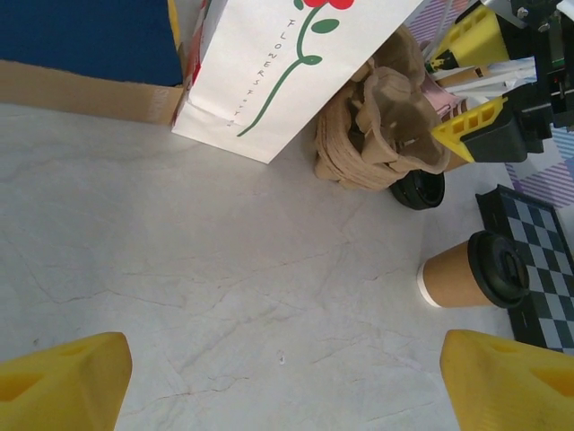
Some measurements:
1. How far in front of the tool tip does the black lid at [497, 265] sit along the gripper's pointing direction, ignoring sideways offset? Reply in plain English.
Ignoring sideways offset, the black lid at [497, 265] is ahead of the fingertips along the tool axis by 0.245 m.
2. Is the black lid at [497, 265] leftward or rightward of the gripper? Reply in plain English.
The black lid at [497, 265] lies to the gripper's right.
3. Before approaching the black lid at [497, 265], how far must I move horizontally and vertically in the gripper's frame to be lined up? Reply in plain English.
In the gripper's frame, pointing the fingers straight at the black lid at [497, 265] calls for a shift of 0.230 m to the right and 0.139 m down.
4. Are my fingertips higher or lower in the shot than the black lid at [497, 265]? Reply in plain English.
The fingertips are lower in the shot.
